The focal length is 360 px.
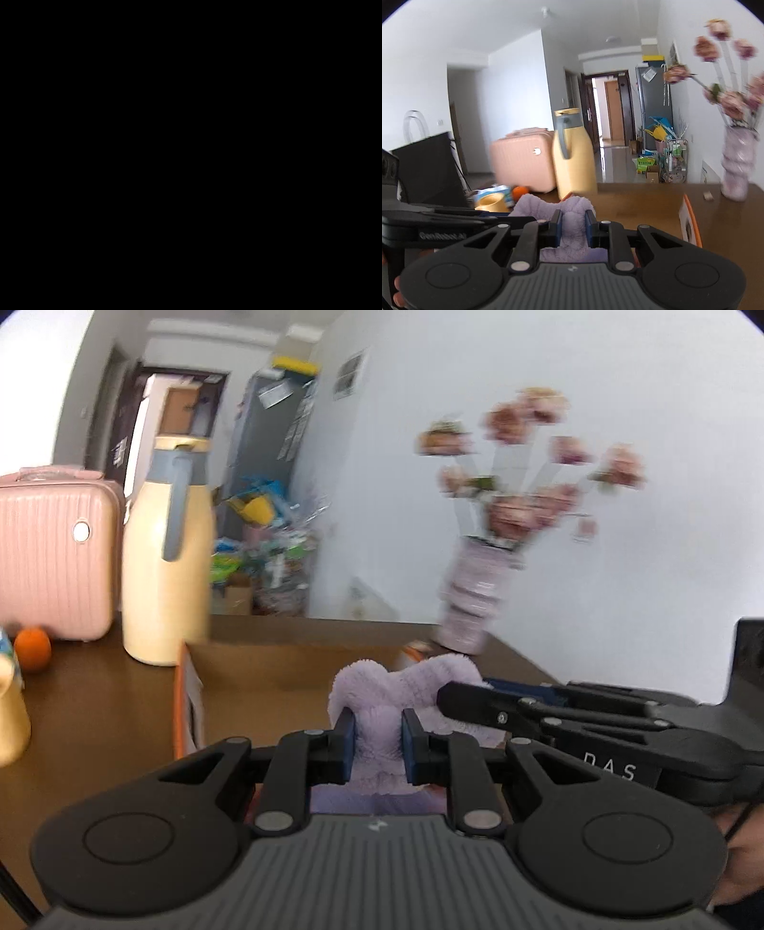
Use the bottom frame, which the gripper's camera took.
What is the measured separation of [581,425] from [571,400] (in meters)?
0.086

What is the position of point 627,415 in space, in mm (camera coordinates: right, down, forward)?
(565, -487, 554)

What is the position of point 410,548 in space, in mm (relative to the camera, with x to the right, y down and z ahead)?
(113, -303, 1339)

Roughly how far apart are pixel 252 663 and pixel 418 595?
902 mm

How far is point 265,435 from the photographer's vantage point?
2.549m

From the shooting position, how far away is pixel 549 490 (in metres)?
0.563

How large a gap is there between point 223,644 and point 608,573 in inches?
29.36

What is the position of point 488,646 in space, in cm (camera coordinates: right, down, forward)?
(26.2, 4.3, 83.7)

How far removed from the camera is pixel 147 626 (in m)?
0.410

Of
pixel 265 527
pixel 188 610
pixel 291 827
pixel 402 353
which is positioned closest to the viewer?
pixel 291 827

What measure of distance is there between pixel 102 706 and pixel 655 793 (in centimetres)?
47.8

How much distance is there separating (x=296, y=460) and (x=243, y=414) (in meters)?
0.629

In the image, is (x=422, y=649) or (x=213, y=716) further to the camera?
(x=422, y=649)

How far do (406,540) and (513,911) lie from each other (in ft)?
4.517

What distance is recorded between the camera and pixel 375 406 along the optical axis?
159.4 cm

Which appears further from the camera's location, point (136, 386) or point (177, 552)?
point (136, 386)

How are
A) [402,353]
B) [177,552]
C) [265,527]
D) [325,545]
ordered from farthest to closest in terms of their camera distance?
1. [265,527]
2. [325,545]
3. [402,353]
4. [177,552]

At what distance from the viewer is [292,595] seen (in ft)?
7.318

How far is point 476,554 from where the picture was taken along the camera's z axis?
687mm

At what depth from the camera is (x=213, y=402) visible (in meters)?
3.428

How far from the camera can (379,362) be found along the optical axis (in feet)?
5.165

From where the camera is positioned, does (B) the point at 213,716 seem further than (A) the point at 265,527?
No

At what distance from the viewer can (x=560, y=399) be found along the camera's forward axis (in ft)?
1.499
